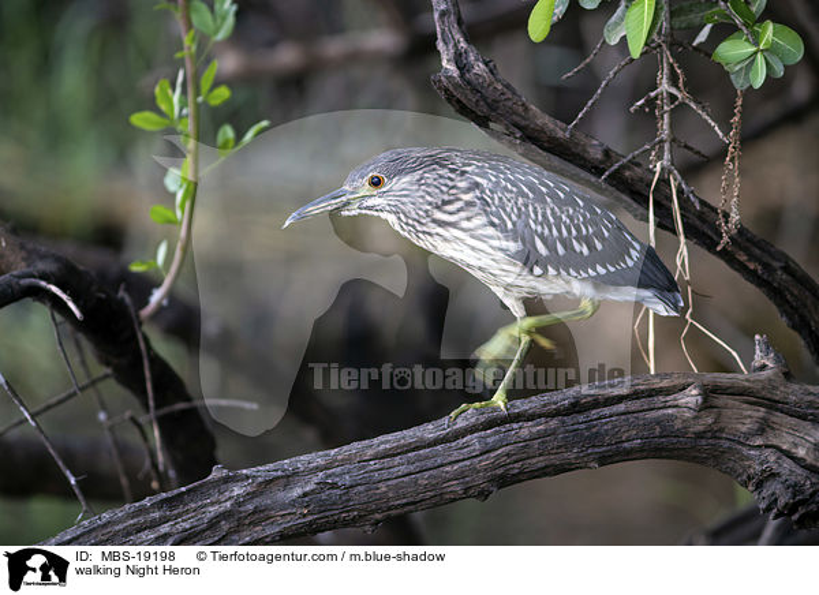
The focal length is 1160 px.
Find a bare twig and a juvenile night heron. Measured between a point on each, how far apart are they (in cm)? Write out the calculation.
Bare twig: at (146, 380), depth ≈ 140.6 cm
Juvenile night heron: at (505, 238), depth ≈ 121.0 cm
Difference across the image ≈ 45.1 cm
Depth difference = 140.6 − 121.0 = 19.6 cm
Distance = √(difference across the image² + depth difference²) = √(45.1² + 19.6²) = 49.2 cm
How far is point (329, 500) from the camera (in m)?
1.138
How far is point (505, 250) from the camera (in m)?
1.205
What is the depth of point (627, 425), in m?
1.177
